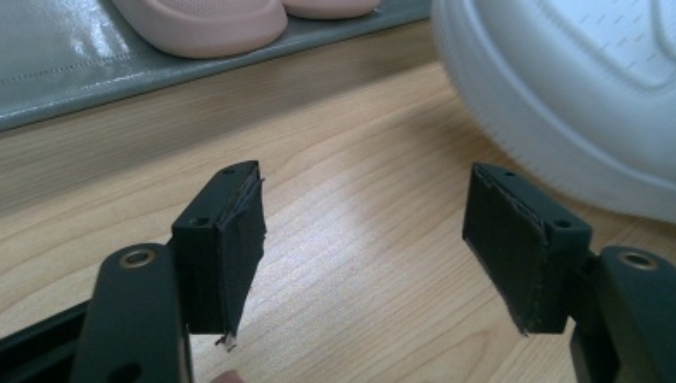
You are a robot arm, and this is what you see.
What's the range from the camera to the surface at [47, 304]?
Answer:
Approx. 5.5 in.
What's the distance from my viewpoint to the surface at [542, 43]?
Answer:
Approx. 6.6 in.
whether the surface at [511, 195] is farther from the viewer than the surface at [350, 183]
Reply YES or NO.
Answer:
NO.
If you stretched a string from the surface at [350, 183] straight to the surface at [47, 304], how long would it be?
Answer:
Approx. 5.5 in.
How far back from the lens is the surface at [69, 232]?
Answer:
Approx. 6.1 in.
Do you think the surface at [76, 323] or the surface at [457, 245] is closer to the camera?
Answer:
The surface at [76, 323].
